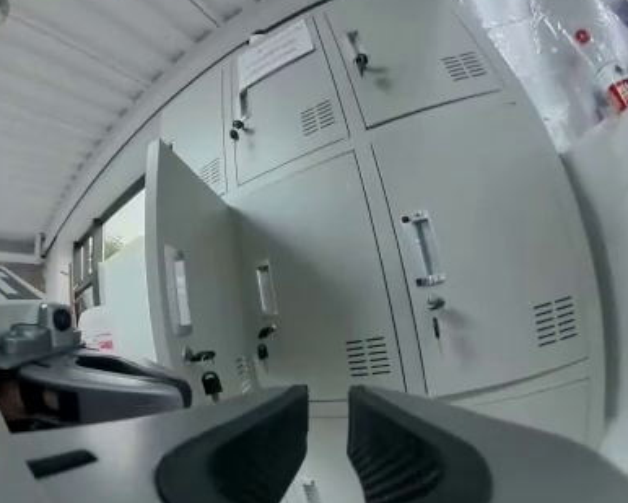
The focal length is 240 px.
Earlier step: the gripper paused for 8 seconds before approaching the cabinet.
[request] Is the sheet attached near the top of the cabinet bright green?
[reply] No, the sheet attached near the top of the cabinet is white.
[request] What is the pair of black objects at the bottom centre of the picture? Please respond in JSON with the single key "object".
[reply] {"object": "gripper fingers"}
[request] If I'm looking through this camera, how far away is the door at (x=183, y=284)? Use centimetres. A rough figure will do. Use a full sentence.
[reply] The door at (x=183, y=284) has a depth from the camera of 30 centimeters.
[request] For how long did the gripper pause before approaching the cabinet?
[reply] 8 seconds
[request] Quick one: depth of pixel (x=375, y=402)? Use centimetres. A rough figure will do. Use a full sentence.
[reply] From the lens, pixel (x=375, y=402) is about 8 centimeters away.
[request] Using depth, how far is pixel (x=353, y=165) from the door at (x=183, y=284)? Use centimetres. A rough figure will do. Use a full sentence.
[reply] The door at (x=183, y=284) lies at a distance from pixel (x=353, y=165) of about 34 centimeters.
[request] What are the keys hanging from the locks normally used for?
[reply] They are normally used for locking and unlocking the doors.
